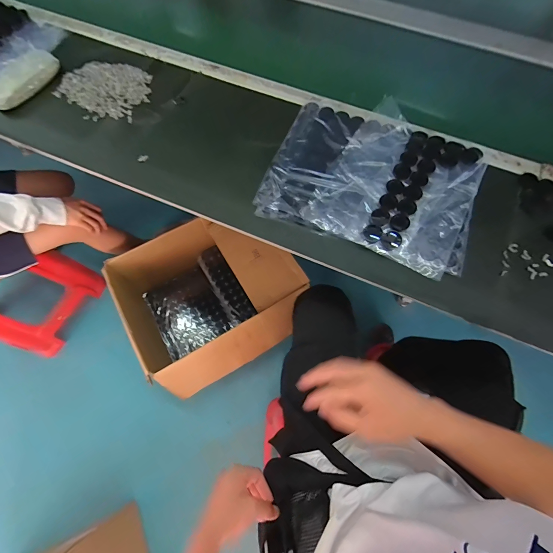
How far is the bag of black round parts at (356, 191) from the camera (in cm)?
51.8
